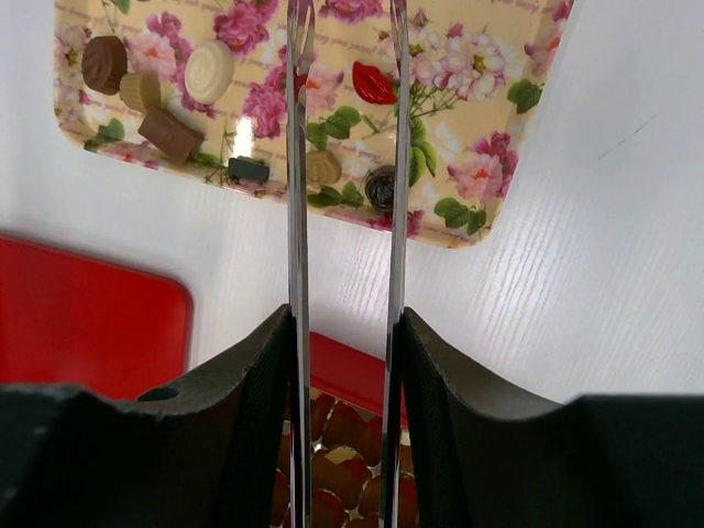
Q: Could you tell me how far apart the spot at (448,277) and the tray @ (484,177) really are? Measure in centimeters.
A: 6.9 cm
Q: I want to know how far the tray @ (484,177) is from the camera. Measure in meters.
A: 0.266 m
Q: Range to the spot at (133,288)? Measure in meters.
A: 0.328 m
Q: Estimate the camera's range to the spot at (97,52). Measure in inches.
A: 10.6 in
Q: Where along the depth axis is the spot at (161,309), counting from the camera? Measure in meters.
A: 0.330 m
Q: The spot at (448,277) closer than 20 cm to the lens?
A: no
